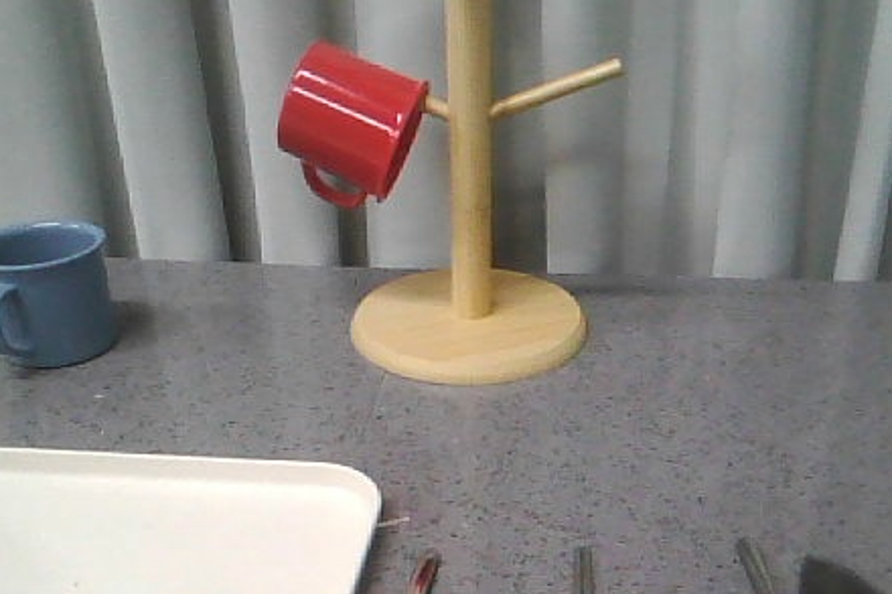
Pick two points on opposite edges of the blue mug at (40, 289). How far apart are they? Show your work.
Physical span ≈ 9.0 cm
Endpoints: (32, 223), (51, 365)
Span in pixels = √((51 − 32)² + (365 − 223)²) = 143 px
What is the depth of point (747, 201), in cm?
68.1
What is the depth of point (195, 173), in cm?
71.1
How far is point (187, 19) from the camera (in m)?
0.67
